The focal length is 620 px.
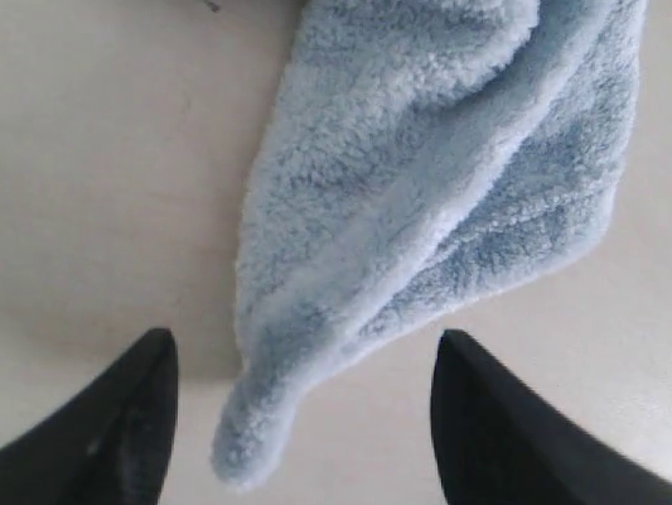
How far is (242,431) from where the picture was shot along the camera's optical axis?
0.140m

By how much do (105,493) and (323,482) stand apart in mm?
101

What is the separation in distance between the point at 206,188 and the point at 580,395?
0.442ft

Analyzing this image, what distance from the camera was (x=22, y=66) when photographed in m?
0.134

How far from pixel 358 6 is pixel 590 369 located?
0.443 ft

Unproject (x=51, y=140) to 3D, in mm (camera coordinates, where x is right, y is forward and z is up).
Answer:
(-65, 138, 25)

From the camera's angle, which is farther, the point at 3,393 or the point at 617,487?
the point at 3,393

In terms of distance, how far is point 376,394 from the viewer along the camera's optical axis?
176mm

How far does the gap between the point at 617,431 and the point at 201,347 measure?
5.51 inches

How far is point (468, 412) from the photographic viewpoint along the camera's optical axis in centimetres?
10.1

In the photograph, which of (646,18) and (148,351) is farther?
(646,18)

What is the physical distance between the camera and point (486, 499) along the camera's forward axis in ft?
0.311

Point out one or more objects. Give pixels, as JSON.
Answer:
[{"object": "towel", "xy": [441, 159]}]

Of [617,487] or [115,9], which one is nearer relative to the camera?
[617,487]

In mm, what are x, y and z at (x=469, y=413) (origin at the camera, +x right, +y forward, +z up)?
(21, 101, -25)

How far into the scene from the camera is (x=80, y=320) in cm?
14.4

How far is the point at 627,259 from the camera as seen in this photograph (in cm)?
20.6

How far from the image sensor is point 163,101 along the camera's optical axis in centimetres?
14.6
